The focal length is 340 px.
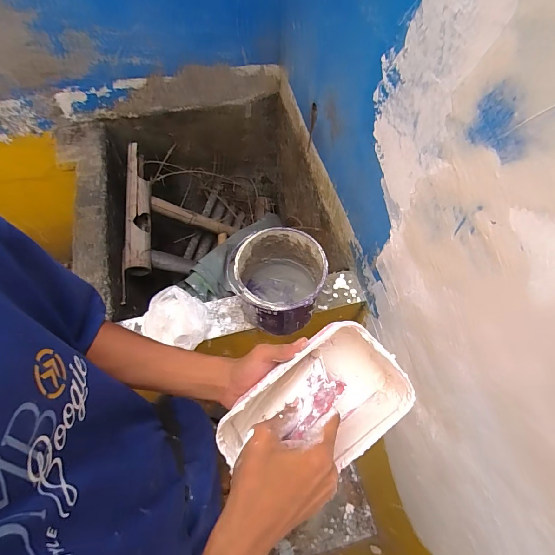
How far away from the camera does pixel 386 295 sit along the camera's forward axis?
74.4 centimetres

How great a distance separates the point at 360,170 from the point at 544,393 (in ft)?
1.770

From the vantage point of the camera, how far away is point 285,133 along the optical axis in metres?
1.355

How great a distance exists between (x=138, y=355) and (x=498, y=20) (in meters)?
0.536

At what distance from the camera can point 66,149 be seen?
43.02 inches

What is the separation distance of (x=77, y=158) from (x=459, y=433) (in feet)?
4.120

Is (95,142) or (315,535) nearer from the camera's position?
(95,142)

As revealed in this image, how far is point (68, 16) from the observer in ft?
2.932

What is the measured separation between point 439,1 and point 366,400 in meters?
0.487

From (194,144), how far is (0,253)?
4.000ft

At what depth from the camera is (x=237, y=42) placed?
3.672ft

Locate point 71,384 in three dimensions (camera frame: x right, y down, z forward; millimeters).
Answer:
(-182, 95, 299)

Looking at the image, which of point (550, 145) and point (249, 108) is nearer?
point (550, 145)

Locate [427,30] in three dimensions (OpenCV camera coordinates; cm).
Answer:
(19.5, -32.1, 44.2)

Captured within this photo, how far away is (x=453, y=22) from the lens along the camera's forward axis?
39.7cm

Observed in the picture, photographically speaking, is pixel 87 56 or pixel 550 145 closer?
pixel 550 145

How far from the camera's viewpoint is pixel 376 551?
111.9 centimetres

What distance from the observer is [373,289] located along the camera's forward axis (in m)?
0.794

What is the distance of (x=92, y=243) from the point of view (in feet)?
3.074

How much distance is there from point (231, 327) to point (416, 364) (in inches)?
16.41

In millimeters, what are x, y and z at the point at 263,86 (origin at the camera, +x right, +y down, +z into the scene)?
(-51, -691, 1225)

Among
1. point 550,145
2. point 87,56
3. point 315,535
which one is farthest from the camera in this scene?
point 315,535

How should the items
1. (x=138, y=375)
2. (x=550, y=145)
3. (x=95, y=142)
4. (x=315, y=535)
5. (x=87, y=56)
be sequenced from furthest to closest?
(x=315, y=535), (x=95, y=142), (x=87, y=56), (x=138, y=375), (x=550, y=145)
